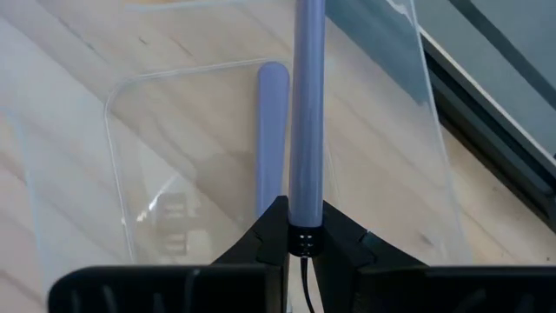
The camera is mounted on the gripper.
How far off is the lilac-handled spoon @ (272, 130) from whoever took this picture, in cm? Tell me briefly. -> Looking through the camera, the lilac-handled spoon @ (272, 130) is about 16.6cm away.
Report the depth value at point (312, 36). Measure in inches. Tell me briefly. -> The z-distance from the camera to point (312, 36) is 3.5in.
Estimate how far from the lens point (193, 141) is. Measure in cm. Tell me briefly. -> From the viewpoint of this photo, point (193, 141) is 16.4cm away.
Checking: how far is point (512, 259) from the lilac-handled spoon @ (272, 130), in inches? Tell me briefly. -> The estimated distance from the lilac-handled spoon @ (272, 130) to point (512, 259) is 7.3in.
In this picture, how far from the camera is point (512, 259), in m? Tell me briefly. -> From the lens, point (512, 259) is about 0.190m away.
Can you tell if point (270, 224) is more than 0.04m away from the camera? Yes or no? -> Yes.
